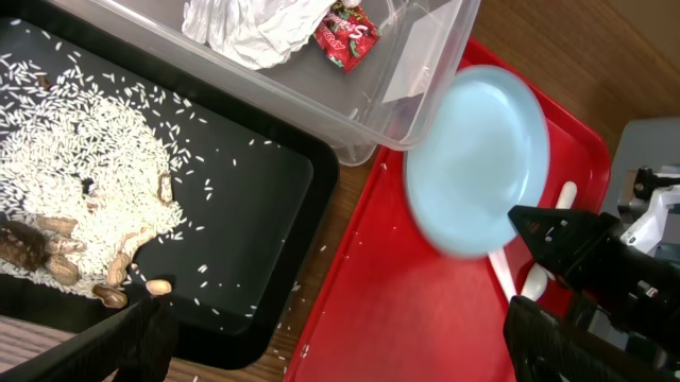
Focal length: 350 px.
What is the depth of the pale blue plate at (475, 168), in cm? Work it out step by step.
True size ≈ 19.8 cm
Opposite edges: (432, 243), (528, 88)
Size in pixels = sqrt((528 - 432)^2 + (243 - 88)^2) = 182 px
Depth = focal length * true size / size in pixels = 350 * 19.8 / 182 = 38.1 cm
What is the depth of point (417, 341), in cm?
35.2
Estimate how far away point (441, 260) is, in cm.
35.8
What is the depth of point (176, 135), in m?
0.268
